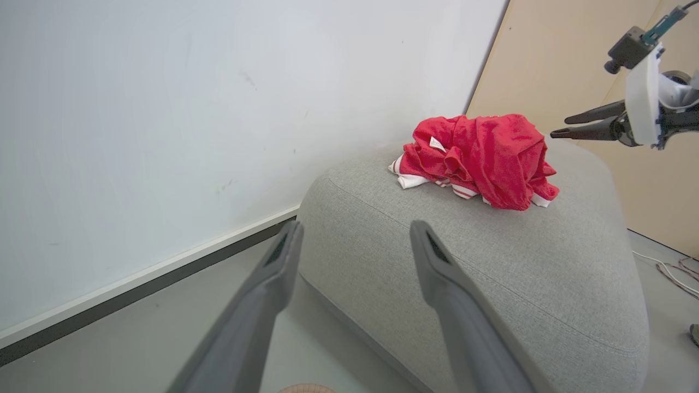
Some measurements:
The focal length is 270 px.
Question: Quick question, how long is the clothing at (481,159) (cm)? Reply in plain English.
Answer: Along its longest axis, the clothing at (481,159) measures 23.8 centimetres.

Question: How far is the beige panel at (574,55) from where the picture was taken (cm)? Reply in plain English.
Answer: The beige panel at (574,55) is at a depth of 112.8 centimetres.

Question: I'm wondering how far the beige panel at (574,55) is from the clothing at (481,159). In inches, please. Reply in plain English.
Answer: The estimated distance from the beige panel at (574,55) to the clothing at (481,159) is 49.1 inches.

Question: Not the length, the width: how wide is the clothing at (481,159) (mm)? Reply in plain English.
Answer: The width of the clothing at (481,159) is 132 millimetres.

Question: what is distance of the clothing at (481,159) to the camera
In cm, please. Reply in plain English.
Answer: Looking through the camera, the clothing at (481,159) is about 39.1 centimetres away.

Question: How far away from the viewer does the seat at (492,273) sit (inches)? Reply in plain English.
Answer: Along the camera's viewing axis, the seat at (492,273) is 13.4 inches out.

